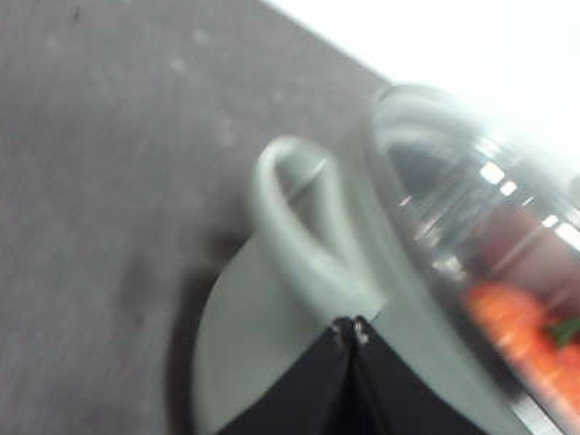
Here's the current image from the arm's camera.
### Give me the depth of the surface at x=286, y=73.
648 mm

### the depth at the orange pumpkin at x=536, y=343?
298 mm

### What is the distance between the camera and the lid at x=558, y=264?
326 mm

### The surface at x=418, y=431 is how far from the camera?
86 mm

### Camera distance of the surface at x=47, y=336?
281 mm

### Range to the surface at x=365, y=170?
228 mm

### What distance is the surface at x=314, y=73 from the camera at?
697 mm

